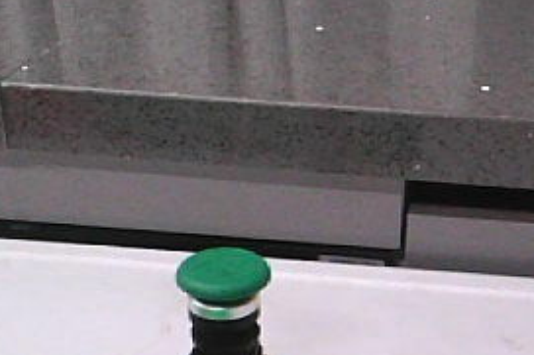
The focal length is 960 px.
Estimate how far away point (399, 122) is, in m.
0.512
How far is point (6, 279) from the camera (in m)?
0.534
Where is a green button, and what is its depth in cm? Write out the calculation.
Location: (220, 277)
Endpoints: (177, 275), (269, 275)
Apparent span = 269 - 177 = 92 px
Real span ≈ 3.7 cm
Distance = focal length * real span / apparent span = 960 * 3.7 / 92 = 38.6 cm
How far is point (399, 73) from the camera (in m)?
0.572
